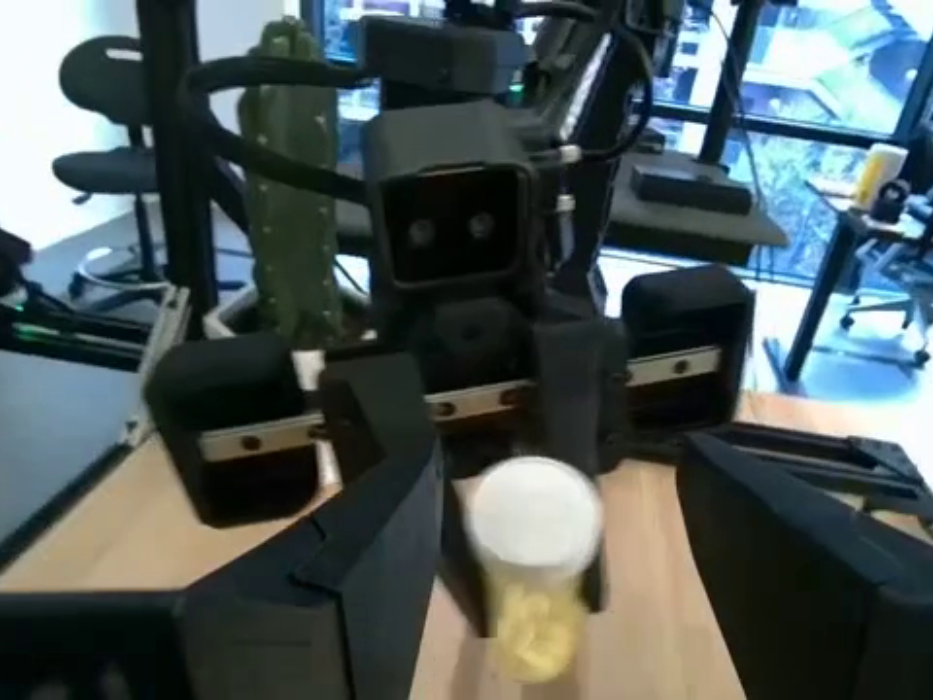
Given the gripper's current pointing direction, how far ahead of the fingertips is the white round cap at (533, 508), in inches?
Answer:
That'd be 0.5 in.
